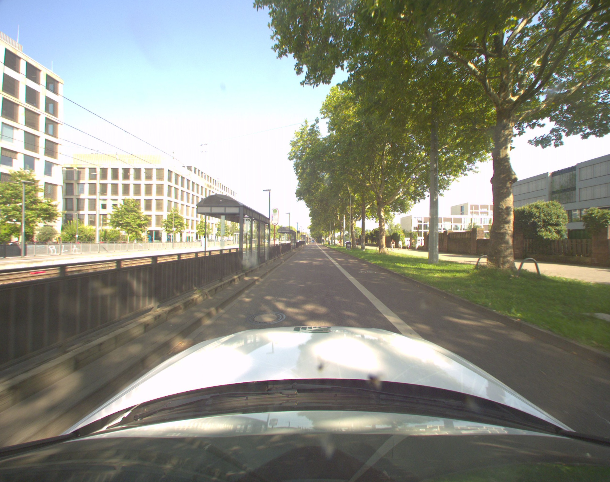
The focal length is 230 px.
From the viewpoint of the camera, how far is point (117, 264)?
14.6m

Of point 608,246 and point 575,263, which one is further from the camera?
point 575,263

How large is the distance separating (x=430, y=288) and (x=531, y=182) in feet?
221

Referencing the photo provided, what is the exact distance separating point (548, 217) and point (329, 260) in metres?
15.0

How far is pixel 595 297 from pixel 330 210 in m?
44.1

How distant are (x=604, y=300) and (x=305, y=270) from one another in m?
9.48

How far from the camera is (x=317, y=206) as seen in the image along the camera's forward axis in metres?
37.5

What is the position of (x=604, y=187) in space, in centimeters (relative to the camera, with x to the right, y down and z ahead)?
(5055, -875, 3912)

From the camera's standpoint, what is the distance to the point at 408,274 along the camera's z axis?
8.88 meters

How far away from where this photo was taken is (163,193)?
181 feet

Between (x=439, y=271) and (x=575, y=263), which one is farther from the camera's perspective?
(x=575, y=263)

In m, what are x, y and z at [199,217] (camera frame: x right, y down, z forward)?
(-34.43, -6.88, 71.72)

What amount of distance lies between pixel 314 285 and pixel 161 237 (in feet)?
196

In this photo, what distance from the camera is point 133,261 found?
1606cm

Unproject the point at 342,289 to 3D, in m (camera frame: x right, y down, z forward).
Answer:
(1.01, 1.49, 6.96)

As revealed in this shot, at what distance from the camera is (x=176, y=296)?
14.7 feet

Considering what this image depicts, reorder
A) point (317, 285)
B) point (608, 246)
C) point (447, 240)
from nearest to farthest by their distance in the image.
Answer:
point (317, 285) → point (608, 246) → point (447, 240)

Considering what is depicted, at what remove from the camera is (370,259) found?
613 inches

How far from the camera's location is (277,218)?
18233mm

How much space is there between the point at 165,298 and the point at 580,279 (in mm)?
13003

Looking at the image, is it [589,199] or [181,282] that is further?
[589,199]

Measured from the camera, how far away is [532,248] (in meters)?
16.0

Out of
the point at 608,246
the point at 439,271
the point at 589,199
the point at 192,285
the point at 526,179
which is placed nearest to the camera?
the point at 192,285
